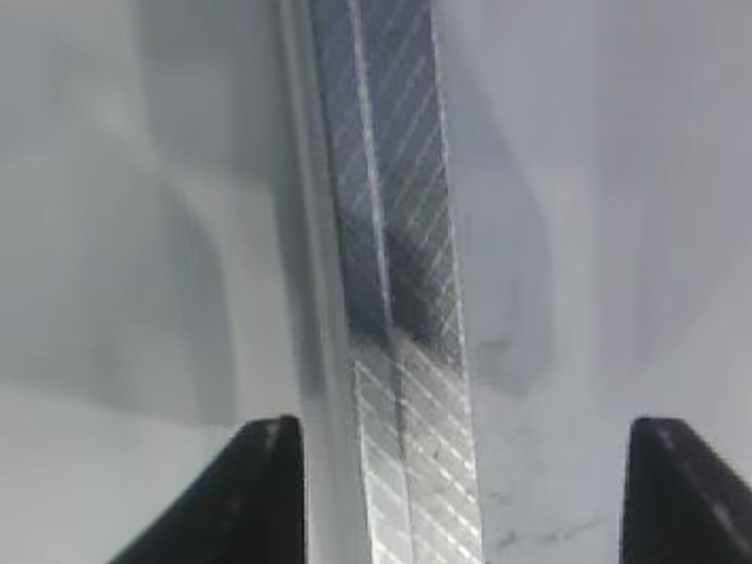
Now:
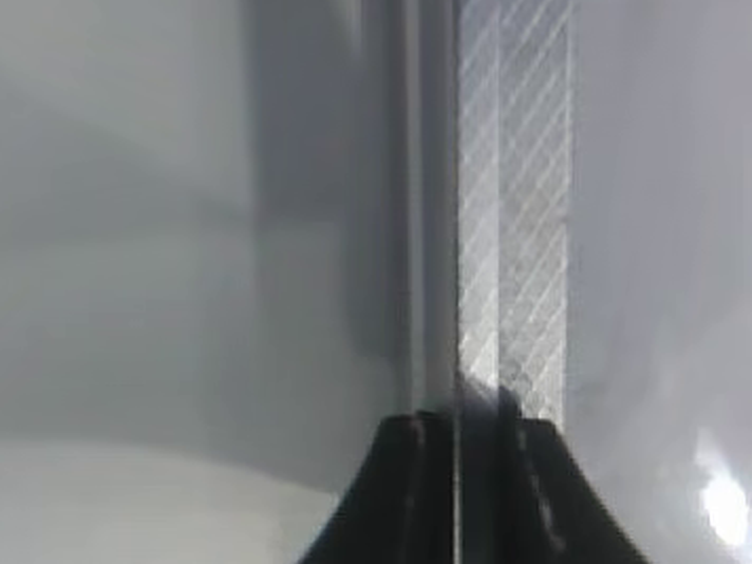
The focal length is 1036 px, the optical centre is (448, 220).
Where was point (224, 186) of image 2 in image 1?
[132, 174]
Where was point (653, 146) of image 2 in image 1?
[541, 123]
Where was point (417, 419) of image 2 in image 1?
on the gripper
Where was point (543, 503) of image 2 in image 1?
on the gripper
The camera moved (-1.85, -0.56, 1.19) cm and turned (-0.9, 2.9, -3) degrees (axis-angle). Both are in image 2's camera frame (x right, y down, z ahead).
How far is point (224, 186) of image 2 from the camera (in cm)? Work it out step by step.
In image 1: (132, 174)
Lens distortion: small
With the camera's turn undone = (132, 174) rotated by (0.9, -2.9, 3) degrees = (77, 139)
Parallax in x = 77 - 224 = -147 px
Pixels from centre = 77 - 448 = -371 px
Depth = (focal length * move right - pixels from centre * move ahead) / parallax = (1036 * (-1.85) - (-371) * 1.19) / (-147) = (-1916.6 - (-441.49)) / (-147) = -1475.11 / (-147) = 10.0 cm
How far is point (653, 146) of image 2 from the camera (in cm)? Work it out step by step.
In image 1: (541, 123)
Lens distortion: small
With the camera's turn undone = (541, 123) rotated by (0.9, -2.9, 3) degrees = (494, 111)
Parallax in x = 494 - 653 = -159 px
Pixels from centre = 494 - 448 = 46 px
Depth = (focal length * move right - pixels from centre * move ahead) / parallax = (1036 * (-1.85) - 46 * 1.19) / (-159) = (-1916.6 - 54.74) / (-159) = -1971.34 / (-159) = 12.4 cm
